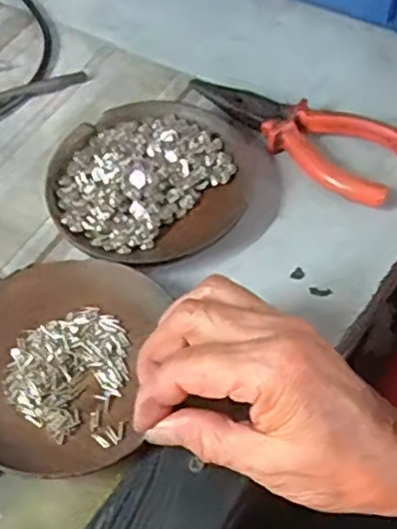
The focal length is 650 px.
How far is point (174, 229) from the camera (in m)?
0.361
